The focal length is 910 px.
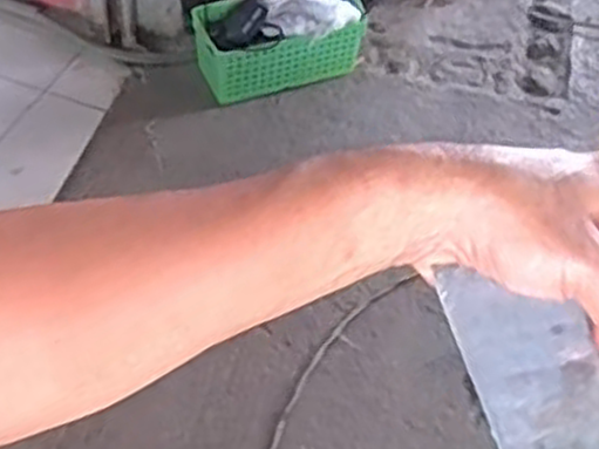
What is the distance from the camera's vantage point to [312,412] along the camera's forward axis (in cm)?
119.1

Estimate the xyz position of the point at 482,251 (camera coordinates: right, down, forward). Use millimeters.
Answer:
(76, 11, 383)

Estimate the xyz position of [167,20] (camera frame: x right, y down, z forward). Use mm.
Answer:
(-251, -385, 1698)

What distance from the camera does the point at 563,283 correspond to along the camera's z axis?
1.250 feet

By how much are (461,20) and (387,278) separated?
29.99 inches

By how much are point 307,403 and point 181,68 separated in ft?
2.37

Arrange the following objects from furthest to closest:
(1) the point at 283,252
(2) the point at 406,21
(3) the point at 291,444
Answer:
(2) the point at 406,21 → (3) the point at 291,444 → (1) the point at 283,252

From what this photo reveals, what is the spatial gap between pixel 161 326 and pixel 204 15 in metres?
1.31

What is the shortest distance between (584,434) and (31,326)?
0.24 metres

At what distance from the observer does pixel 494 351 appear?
411 mm

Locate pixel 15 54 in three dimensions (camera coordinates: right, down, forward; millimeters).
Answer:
(-524, -314, 1650)

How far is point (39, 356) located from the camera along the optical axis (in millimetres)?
326

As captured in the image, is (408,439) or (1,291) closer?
(1,291)

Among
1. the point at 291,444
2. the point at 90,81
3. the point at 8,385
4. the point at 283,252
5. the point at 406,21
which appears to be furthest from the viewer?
the point at 406,21

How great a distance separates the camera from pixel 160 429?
1.14 metres

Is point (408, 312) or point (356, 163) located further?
point (408, 312)

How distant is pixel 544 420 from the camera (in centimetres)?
40.7

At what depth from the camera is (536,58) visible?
1857 millimetres

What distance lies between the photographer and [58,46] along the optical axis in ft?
5.51

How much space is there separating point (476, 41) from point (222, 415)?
103.8 centimetres

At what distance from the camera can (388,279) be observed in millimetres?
1354

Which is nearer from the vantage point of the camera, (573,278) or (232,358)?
(573,278)

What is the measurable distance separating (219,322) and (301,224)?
0.05 metres
